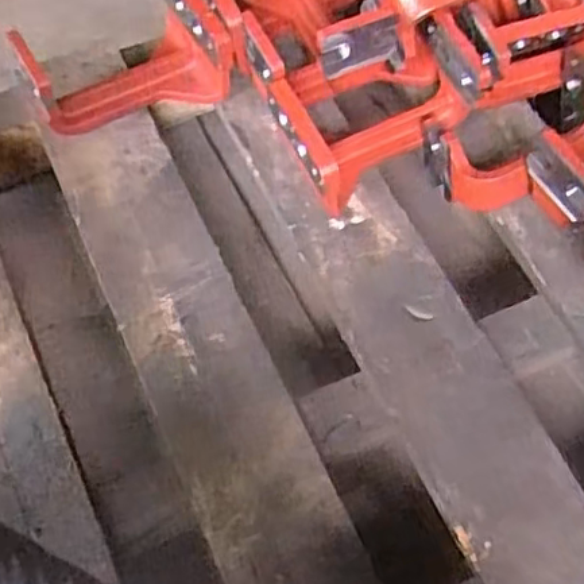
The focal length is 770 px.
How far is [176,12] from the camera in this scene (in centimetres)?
70.7

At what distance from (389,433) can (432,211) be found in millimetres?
250

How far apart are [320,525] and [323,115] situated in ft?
1.26

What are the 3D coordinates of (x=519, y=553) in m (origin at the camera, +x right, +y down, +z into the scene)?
(0.163, 0.187, 0.541)

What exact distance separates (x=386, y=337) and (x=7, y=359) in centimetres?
29.9

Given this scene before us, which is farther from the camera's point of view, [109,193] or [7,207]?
[7,207]

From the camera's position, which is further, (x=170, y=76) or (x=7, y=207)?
(x=7, y=207)

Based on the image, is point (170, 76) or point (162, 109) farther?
point (162, 109)

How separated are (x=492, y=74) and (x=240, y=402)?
339 mm

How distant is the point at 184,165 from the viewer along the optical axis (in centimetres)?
86.7

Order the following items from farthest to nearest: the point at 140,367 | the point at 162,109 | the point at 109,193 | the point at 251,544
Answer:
the point at 162,109 > the point at 109,193 > the point at 140,367 > the point at 251,544

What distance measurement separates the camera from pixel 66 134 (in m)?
0.71

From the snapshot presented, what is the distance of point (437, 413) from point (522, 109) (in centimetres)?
30.6

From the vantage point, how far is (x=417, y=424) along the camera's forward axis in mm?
583

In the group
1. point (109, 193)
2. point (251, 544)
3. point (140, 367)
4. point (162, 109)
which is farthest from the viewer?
point (162, 109)

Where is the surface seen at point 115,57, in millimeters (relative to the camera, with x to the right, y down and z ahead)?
(-172, -229, 773)

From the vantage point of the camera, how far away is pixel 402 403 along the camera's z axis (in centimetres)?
59.0

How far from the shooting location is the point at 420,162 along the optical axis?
72.3 cm

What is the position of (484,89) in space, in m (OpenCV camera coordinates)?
(0.163, -0.171, 0.650)

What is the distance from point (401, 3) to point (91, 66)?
0.31 meters

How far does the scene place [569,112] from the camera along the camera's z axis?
28.11 inches

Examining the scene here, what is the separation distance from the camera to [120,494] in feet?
1.95

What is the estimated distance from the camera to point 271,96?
2.125 feet
